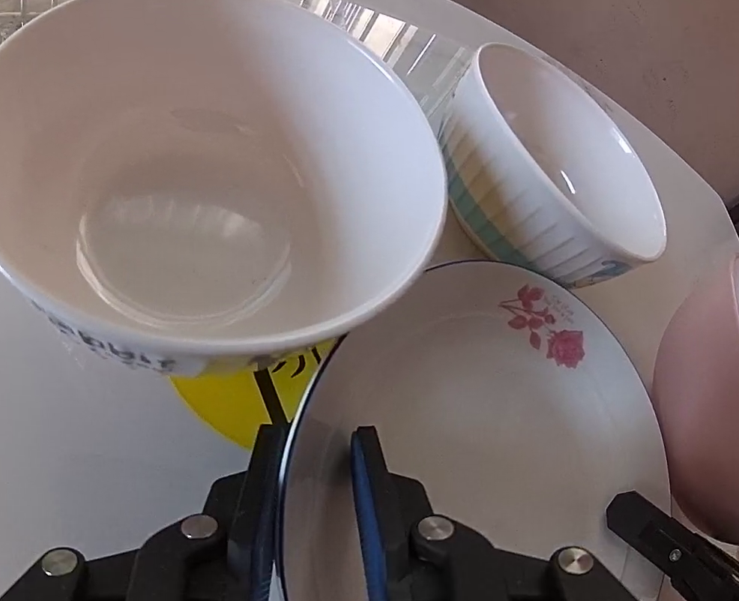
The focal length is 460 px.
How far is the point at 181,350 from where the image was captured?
6.6cm

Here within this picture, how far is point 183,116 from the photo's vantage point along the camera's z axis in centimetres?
12.5

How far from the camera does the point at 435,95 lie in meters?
0.245

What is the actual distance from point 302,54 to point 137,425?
4.59 inches

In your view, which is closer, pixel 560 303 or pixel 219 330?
pixel 219 330

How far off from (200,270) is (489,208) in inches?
3.96

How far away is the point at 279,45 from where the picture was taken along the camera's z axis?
0.120 meters

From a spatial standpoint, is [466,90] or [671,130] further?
[671,130]

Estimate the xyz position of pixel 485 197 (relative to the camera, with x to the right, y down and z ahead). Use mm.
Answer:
(42, -37, 158)

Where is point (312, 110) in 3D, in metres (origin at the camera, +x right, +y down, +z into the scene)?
(-0.016, -0.058, 0.131)

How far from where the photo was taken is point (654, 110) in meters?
1.159

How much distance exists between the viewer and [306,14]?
4.61 inches

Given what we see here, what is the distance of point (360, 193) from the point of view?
0.413ft

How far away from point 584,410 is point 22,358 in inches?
7.97

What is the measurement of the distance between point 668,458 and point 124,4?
0.845ft

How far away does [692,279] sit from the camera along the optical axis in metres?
0.337
